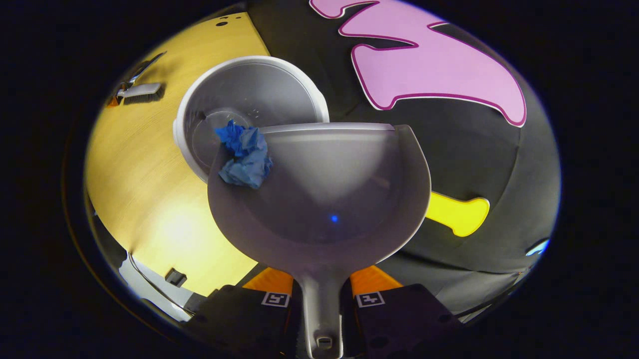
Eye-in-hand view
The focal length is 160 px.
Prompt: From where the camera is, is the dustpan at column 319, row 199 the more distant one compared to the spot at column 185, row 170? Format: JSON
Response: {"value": false}

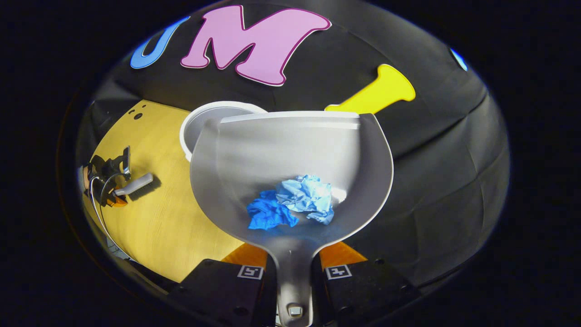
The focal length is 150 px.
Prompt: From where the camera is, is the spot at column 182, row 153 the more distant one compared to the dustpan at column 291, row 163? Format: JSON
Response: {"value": true}

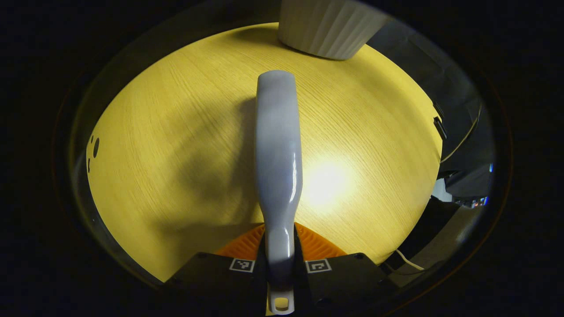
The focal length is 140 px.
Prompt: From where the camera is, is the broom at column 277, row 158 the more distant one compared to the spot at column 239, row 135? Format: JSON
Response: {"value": false}

